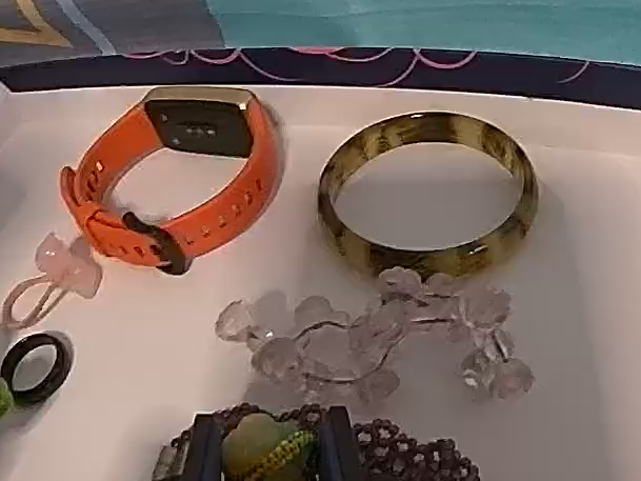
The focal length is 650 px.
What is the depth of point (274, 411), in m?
0.149
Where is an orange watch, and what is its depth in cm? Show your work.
Position in the image: (176, 118)
Edges: (92, 244), (263, 107)
Span in the image = √((263 - 92)² + (244 - 107)²) = 219 px
True span ≈ 6.6 cm
Distance from the camera = focal length · true span / span in the image = 650 · 6.6 / 219 = 19.6 cm
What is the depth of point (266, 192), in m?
0.189
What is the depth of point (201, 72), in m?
0.217
